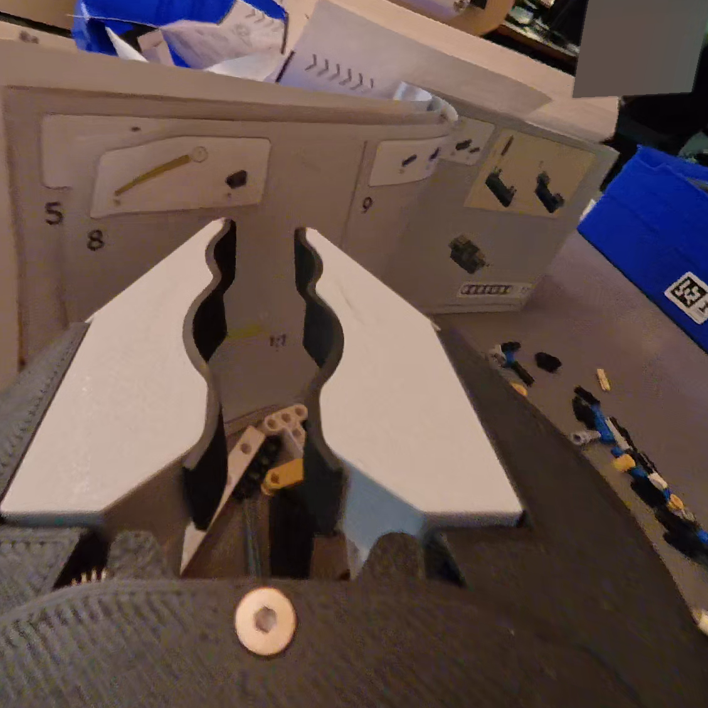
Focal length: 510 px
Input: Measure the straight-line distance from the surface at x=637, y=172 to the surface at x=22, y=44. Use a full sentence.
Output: From the surface at x=637, y=172 to the surface at x=22, y=44 it is 22.9 inches.
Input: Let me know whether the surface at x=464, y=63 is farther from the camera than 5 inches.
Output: yes
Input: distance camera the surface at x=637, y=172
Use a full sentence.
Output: By my estimate, the surface at x=637, y=172 is 21.2 inches from the camera.
